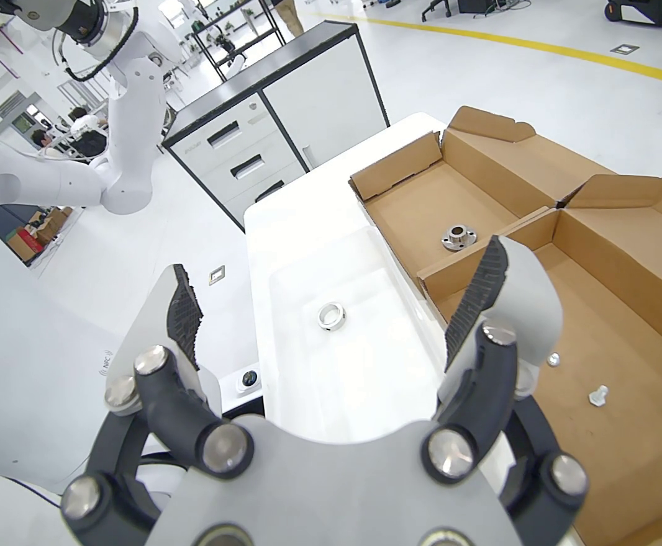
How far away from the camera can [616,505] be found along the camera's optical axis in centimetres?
25.3

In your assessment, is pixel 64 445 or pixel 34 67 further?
pixel 34 67

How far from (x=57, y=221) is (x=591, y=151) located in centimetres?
530.1

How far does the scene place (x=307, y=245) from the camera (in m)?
0.664

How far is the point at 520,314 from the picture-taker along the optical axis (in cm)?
7.7

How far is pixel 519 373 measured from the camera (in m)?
0.077

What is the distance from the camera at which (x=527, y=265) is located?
3.42 inches

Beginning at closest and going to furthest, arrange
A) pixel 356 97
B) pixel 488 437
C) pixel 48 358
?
pixel 488 437 → pixel 48 358 → pixel 356 97

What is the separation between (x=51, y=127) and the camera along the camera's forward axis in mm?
4298

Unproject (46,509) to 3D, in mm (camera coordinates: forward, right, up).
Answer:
(1463, -1393, -1161)

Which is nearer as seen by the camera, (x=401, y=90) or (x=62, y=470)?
(x=62, y=470)

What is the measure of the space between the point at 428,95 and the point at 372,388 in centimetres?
239.2

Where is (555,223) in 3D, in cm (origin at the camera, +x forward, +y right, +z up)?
(40.0, 31.6, 6.8)

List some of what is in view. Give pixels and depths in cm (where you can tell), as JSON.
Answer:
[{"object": "hub", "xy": [455, 237], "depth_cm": 48.0}, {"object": "small ring", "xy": [331, 316]}]

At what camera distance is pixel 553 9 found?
2.118 meters

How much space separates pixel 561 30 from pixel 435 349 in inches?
114.26

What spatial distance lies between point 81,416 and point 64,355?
7.9 cm

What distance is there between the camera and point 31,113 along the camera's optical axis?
4627mm
